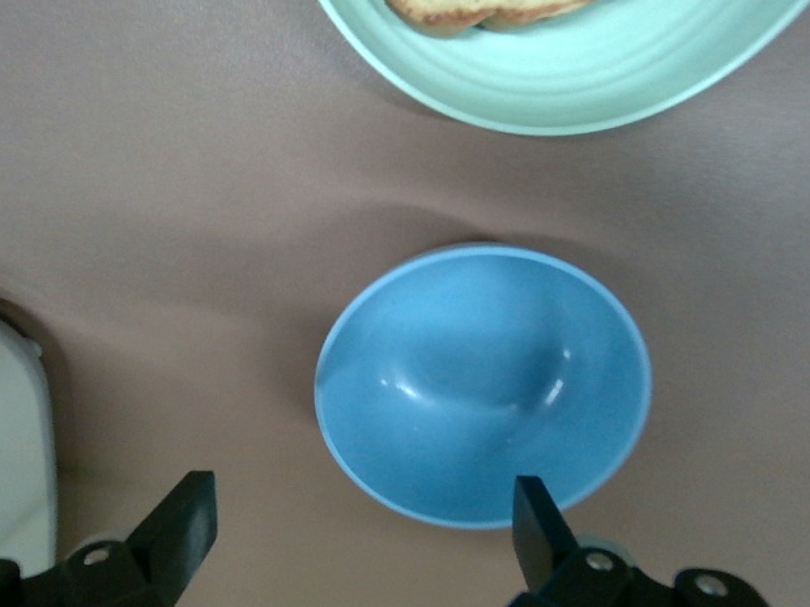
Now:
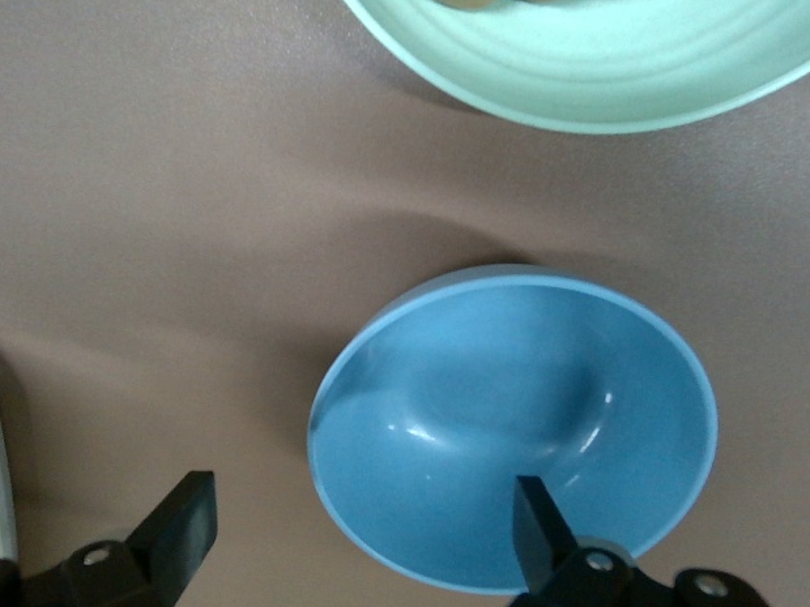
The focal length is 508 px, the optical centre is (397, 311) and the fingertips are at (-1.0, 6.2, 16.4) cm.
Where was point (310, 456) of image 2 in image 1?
[317, 411]
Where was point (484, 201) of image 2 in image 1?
[460, 194]
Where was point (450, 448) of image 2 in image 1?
[434, 404]
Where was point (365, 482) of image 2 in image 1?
[363, 433]
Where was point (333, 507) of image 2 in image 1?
[338, 453]
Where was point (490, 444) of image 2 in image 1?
[469, 401]
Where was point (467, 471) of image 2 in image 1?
[449, 424]
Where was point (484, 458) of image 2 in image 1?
[463, 413]
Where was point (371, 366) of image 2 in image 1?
[366, 332]
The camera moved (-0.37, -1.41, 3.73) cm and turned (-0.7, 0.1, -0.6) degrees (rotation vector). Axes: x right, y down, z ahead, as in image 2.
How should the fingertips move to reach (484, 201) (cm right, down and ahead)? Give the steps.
Same point in image 1: (460, 194)
Lens distortion: small
Corrected for the turn = (460, 194) rotated by (0.7, -0.1, 0.6) degrees = (461, 188)
Shift in x = 461 - 484 = -23 px
Pixels from centre = 461 - 397 = 64 px
Depth = (focal length * move right - pixels from centre * move ahead) / shift = (508 * (-0.37) - 64 * 3.73) / (-23) = (-187.96 - 238.72) / (-23) = -426.68 / (-23) = 18.6 cm
Right of the camera = (x - centre x) * depth / focal length = (484 - 397) * 18.6 / 508 = 3.2 cm
Down from the camera = (y - centre y) * depth / focal length = (201 - 311) * 18.6 / 508 = -4.0 cm
Offset = (right, down, depth) - fingertips = (3.2, -4.0, 18.6) - (-1.0, 6.2, 16.4) = (4.2, -10.2, 2.2) cm
Between the fingers? no
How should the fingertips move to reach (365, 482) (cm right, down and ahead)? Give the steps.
Same point in image 1: (363, 433)
Lens distortion: small
Corrected for the turn = (363, 433) rotated by (0.7, -0.1, 0.6) degrees = (361, 426)
Shift in y = 426 - 482 = -56 px
Pixels from centre = 426 - 311 = 115 px
Depth = (focal length * move down - pixels from centre * move ahead) / shift = (508 * (-1.41) - 115 * 3.73) / (-56) = (-716.28 - 428.95) / (-56) = -1145.23 / (-56) = 20.5 cm
Right of the camera = (x - centre x) * depth / focal length = (365 - 397) * 20.5 / 508 = -1.3 cm
Down from the camera = (y - centre y) * depth / focal length = (482 - 311) * 20.5 / 508 = 6.9 cm
Offset = (right, down, depth) - fingertips = (-1.3, 6.9, 20.5) - (-1.0, 6.2, 16.4) = (-0.3, 0.7, 4.1) cm
Between the fingers? no
